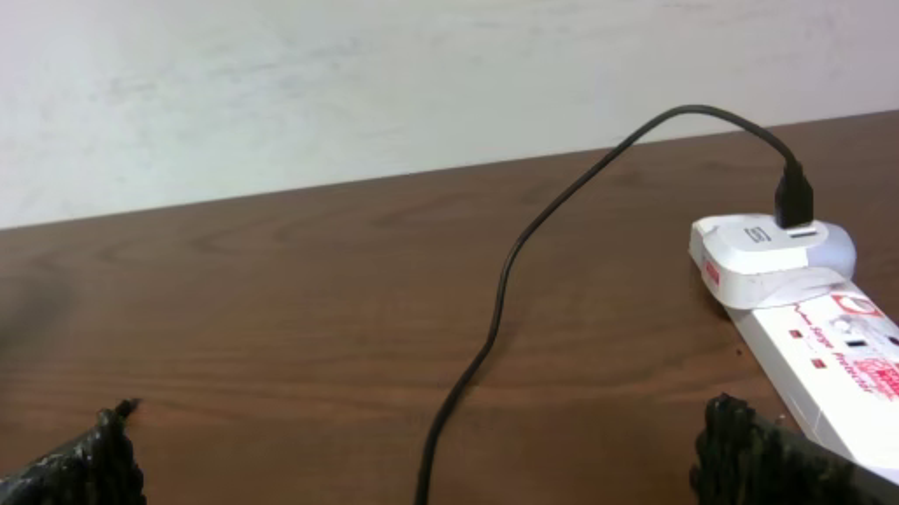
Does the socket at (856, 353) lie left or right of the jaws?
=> Right.
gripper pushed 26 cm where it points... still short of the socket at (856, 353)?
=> No.
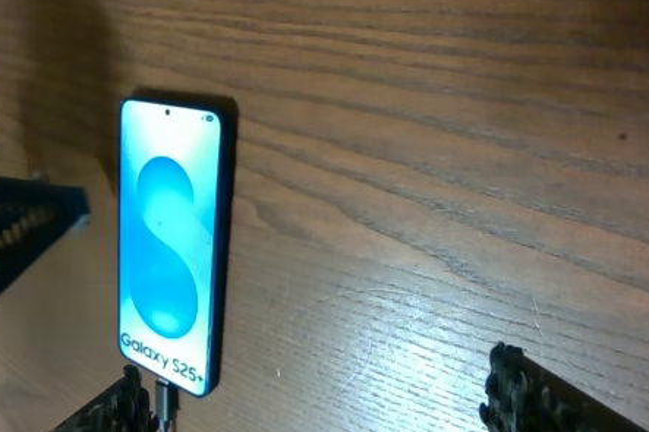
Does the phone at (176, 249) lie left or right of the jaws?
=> Left.
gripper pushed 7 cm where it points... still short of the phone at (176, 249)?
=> Yes.
